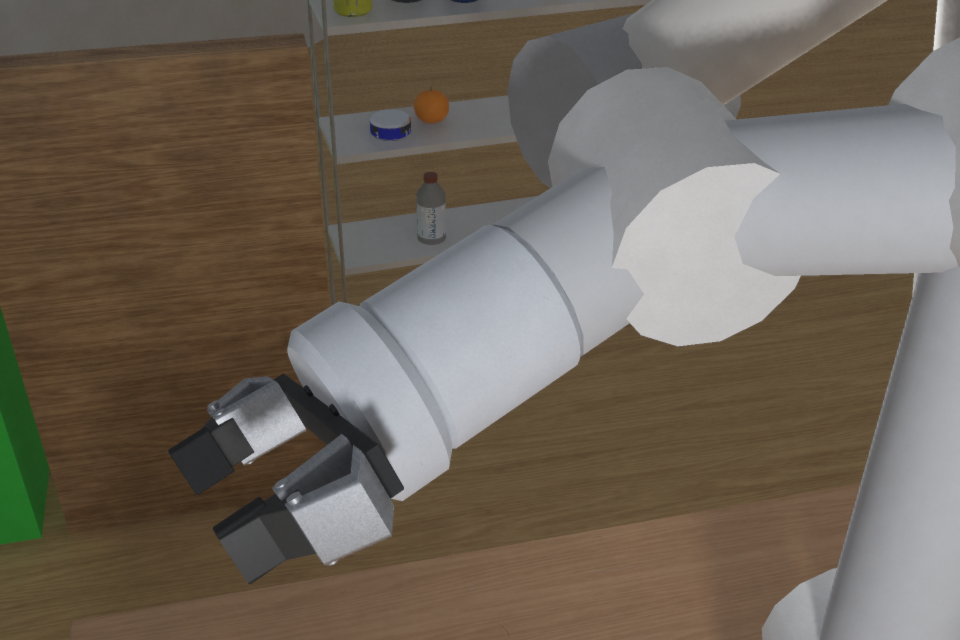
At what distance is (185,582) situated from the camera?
6.526ft

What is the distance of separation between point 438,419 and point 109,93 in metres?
1.40

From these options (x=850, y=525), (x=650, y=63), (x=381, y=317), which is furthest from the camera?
(x=650, y=63)

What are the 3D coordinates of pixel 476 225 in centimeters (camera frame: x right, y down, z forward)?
(-0.8, -21.6, 247.8)

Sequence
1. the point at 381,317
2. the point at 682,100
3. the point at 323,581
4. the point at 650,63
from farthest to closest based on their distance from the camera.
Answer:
the point at 323,581, the point at 650,63, the point at 682,100, the point at 381,317

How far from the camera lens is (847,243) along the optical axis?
378 mm

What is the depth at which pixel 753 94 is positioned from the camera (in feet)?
12.35

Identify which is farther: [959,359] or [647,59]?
[647,59]

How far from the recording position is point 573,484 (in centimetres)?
220.7

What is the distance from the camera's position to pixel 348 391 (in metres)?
0.35

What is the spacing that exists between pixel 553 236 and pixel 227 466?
154 mm

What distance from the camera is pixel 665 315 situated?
40.8 cm

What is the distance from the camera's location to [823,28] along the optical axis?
1.656 ft

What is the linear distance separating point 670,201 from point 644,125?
1.70 inches

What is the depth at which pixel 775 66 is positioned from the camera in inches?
20.67

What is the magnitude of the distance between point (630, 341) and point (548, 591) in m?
1.82

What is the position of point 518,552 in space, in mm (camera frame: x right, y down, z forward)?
(30, 182, 849)

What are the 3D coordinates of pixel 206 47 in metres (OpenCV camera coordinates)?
(-0.410, -0.408, 1.623)

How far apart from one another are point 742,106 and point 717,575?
3081mm

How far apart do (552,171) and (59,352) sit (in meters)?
1.58

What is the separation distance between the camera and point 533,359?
1.251 ft

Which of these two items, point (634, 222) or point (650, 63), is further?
point (650, 63)
